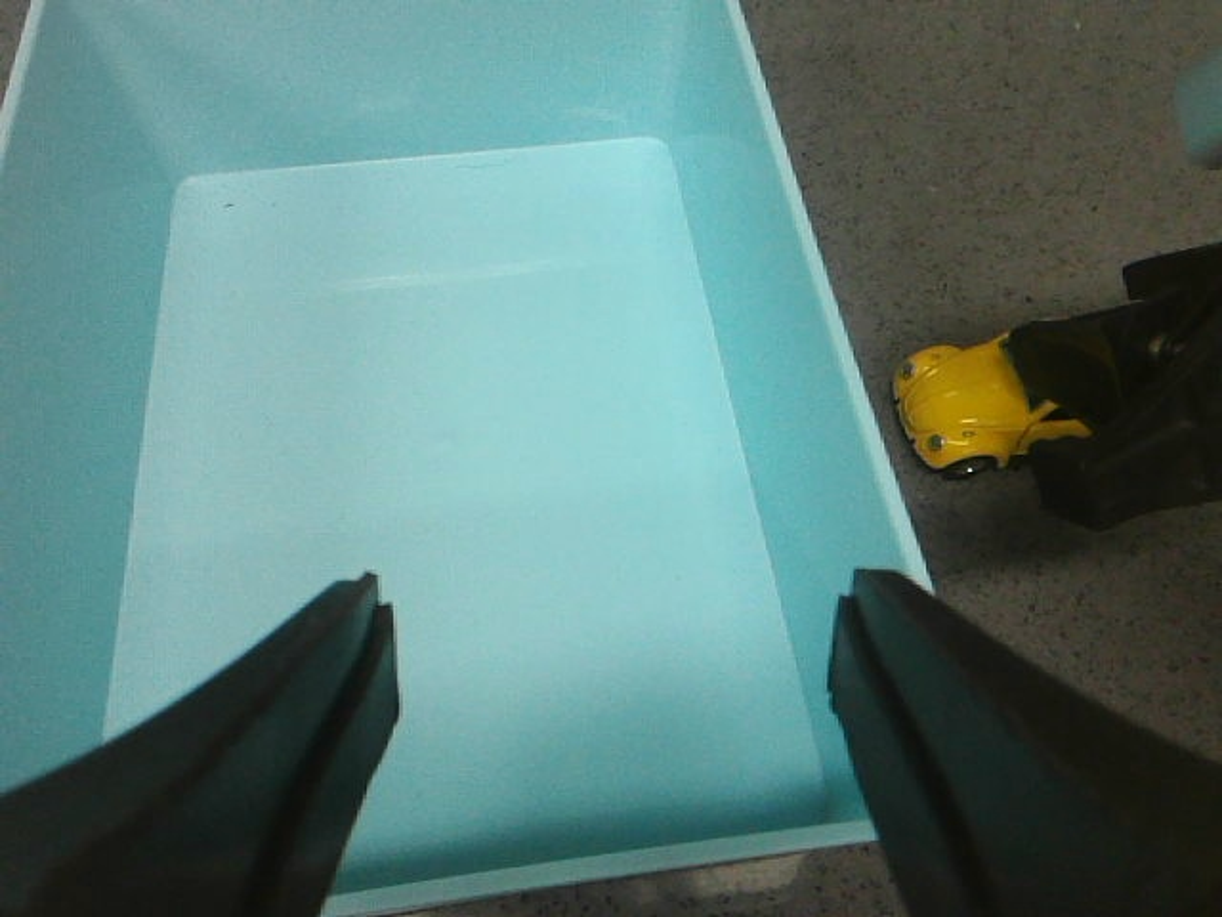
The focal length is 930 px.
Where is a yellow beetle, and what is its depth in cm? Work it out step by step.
Location: (969, 415)
Edge pixels: (966, 348), (1008, 462)
Size in the image = √((1008 − 966)² + (462 − 348)²) = 121 px
Actual size ≈ 4.3 cm
Distance from the camera = focal length × actual size / size in the image = 930 × 4.3 / 121 = 33.0 cm
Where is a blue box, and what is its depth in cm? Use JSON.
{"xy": [430, 295], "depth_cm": 37.7}
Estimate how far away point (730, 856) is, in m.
0.188
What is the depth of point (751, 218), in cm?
30.2
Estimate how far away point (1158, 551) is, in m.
0.328
